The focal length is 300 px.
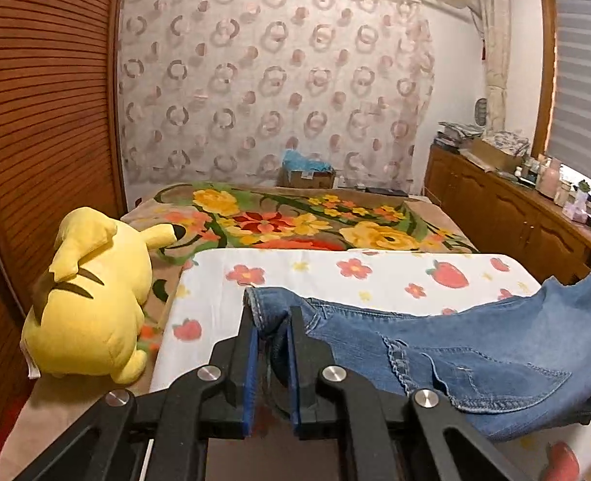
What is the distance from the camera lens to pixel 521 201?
129.9cm

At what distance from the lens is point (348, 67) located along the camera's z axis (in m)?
1.764

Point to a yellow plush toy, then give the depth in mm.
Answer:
(90, 300), 390 mm

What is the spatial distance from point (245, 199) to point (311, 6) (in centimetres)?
141.3

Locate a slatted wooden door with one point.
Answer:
(12, 111)

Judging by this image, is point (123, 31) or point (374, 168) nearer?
point (123, 31)

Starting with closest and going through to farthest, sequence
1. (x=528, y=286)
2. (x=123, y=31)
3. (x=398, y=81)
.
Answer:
(x=528, y=286) < (x=123, y=31) < (x=398, y=81)

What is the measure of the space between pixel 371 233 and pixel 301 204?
33.9 centimetres

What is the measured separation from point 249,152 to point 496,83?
1871 millimetres

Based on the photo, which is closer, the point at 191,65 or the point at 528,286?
the point at 528,286

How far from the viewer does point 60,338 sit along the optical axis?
0.330 meters

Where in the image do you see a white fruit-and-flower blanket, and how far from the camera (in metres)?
(328,274), 0.429 metres

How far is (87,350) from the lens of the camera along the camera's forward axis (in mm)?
352

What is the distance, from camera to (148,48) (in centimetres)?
147.0

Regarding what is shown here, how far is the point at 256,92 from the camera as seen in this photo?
1.767m

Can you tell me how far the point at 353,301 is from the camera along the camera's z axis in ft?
1.249

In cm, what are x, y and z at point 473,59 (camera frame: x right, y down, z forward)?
(143.8, -141.7, 175.9)

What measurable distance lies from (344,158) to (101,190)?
1.611 m

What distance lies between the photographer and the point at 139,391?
1.391 ft

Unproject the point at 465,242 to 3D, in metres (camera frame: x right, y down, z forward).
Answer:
(0.755, 0.009, 1.185)
